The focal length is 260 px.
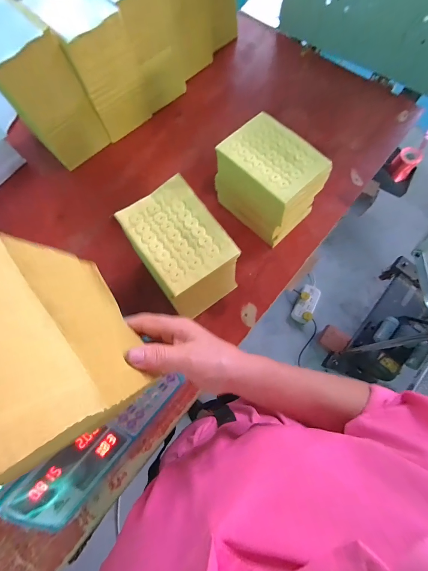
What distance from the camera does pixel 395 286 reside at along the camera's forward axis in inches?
47.48

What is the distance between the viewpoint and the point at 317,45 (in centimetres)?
71.4

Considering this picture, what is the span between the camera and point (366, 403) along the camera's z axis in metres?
0.30

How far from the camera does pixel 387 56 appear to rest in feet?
2.20

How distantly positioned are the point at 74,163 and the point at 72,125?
80 millimetres

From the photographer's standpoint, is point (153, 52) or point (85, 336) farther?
point (153, 52)

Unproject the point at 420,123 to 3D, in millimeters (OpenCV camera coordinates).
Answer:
(905, -707, 1134)

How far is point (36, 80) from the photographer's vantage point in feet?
1.46

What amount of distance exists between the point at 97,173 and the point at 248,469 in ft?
2.08

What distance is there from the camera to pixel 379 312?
1.25 m

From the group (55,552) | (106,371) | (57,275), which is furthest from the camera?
(55,552)

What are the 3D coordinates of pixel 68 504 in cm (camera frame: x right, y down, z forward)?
(-21.5, 32.3, 38.2)

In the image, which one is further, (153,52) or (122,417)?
(153,52)

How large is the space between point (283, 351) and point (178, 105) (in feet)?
3.69

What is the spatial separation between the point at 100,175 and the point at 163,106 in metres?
0.23

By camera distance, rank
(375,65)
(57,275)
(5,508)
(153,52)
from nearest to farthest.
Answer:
(57,275)
(5,508)
(153,52)
(375,65)

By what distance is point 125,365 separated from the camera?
9.20 inches

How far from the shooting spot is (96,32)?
455mm

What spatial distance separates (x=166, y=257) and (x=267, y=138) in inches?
10.95

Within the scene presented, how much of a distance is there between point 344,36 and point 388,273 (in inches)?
37.60

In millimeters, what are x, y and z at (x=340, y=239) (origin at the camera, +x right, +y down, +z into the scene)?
(692, -249, 1417)

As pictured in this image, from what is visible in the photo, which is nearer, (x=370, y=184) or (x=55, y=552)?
(x=55, y=552)

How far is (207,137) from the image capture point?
606 millimetres
